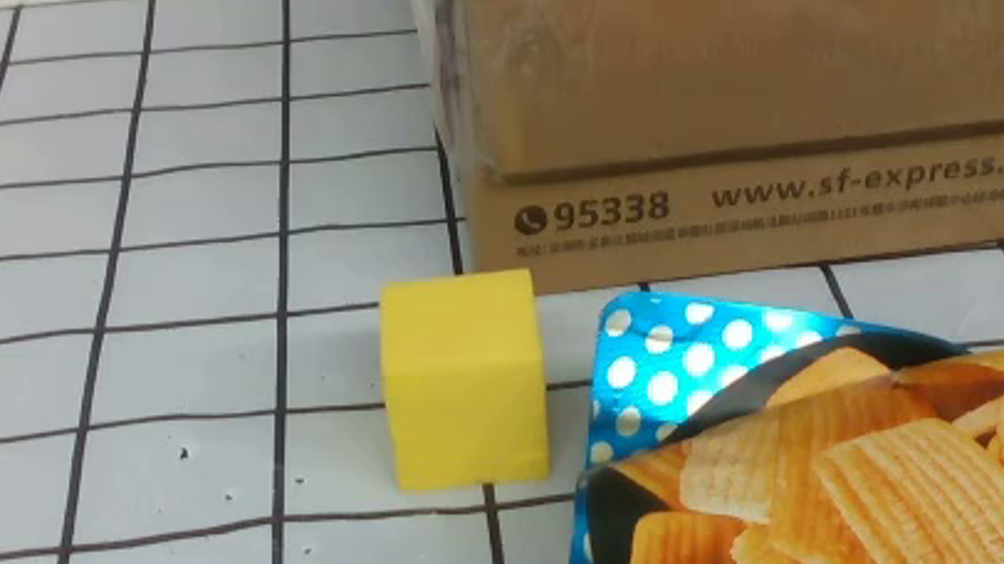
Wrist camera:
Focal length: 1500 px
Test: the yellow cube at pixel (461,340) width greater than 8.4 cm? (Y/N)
N
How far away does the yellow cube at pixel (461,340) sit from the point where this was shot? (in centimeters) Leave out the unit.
33
